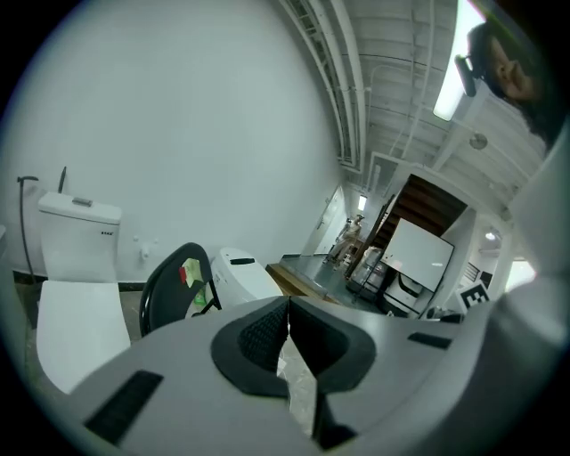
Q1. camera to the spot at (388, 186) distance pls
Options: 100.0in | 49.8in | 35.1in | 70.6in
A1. 100.0in

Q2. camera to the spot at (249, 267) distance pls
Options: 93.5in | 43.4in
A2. 43.4in

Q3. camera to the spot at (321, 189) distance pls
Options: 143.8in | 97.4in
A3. 97.4in

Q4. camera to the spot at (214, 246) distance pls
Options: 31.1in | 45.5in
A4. 45.5in

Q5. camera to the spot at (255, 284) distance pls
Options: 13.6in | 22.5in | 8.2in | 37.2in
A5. 37.2in

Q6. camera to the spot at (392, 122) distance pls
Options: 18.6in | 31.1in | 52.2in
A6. 52.2in

